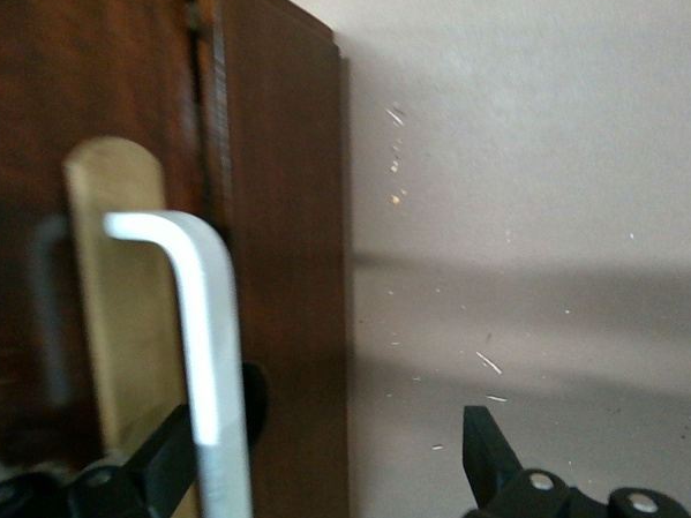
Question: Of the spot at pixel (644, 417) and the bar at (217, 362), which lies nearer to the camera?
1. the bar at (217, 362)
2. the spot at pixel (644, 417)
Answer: 1

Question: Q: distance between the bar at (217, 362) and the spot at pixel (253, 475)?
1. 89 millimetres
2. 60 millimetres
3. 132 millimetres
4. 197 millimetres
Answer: 1

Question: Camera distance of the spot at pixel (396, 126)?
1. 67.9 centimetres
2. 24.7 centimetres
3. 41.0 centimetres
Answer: 2

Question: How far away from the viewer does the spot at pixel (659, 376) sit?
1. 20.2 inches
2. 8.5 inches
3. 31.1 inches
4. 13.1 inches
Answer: 2

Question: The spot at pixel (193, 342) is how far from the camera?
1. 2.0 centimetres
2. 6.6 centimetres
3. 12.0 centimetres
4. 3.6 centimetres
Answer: 3

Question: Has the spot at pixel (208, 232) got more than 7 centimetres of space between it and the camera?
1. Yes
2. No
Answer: 1

